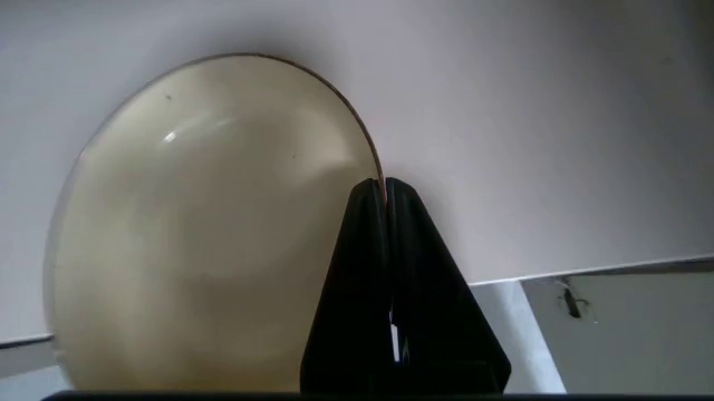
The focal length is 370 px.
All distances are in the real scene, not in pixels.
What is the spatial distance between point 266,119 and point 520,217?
11.0 centimetres

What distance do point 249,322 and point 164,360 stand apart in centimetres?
3.5

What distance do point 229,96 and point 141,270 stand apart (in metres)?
0.084

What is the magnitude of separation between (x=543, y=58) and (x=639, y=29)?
0.040 metres

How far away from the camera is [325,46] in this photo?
0.168 meters

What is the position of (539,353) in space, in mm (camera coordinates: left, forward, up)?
(-254, 508, -211)

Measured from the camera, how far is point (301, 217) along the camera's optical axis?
15.5 centimetres

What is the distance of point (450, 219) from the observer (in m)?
0.142

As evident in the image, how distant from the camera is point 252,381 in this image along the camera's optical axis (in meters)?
0.144

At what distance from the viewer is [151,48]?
0.588 ft

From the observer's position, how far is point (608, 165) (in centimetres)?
13.9

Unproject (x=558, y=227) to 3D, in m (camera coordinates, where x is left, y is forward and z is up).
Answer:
(-0.075, 0.136, -0.010)

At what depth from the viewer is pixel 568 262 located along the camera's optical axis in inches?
5.20

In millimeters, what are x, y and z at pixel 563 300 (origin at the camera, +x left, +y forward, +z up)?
(-187, 330, -89)

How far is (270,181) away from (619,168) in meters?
0.138

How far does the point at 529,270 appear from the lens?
0.438ft

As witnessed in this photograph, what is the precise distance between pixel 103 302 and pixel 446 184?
0.476 ft

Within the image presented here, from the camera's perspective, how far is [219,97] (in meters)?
0.158
